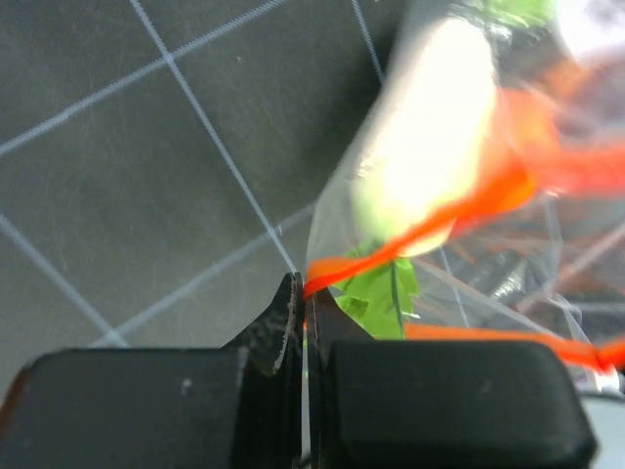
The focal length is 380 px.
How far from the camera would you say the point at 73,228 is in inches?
7.66

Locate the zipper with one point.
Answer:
(459, 210)

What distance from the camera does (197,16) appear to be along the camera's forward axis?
0.606 ft

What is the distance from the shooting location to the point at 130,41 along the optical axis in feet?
0.58

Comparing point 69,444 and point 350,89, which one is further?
point 350,89

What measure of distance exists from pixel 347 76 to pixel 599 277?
29.1 cm

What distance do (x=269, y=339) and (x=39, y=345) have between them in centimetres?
19.0

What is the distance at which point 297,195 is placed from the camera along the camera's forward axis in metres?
0.23

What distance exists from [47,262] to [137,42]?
4.68 inches

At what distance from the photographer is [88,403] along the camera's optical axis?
3.1 centimetres

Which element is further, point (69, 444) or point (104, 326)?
point (104, 326)

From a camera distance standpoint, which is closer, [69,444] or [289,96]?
[69,444]

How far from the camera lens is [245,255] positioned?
0.23m

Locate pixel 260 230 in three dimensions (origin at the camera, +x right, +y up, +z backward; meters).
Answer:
(-0.032, 0.004, -0.232)

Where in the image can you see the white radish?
[430,137]

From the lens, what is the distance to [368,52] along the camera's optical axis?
8.73 inches

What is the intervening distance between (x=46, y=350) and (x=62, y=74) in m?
0.14

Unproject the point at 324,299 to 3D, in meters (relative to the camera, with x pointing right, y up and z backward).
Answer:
(0.003, -0.018, -0.113)

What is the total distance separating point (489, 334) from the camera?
336mm
